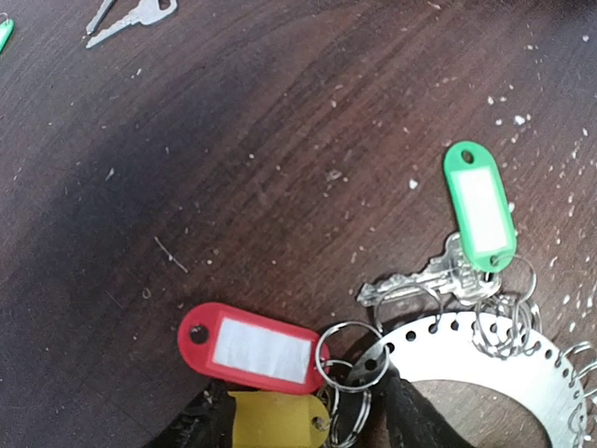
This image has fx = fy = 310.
the point at (183, 256) camera range (cm): 10
depth reading for the point at (175, 216) (cm): 11
sensor-to-point at (249, 91) distance (cm): 11
the point at (448, 21) depth (cm): 11
camera depth of the point at (363, 395) (cm): 9
real distance the point at (363, 395) to the point at (175, 216) (cm): 9
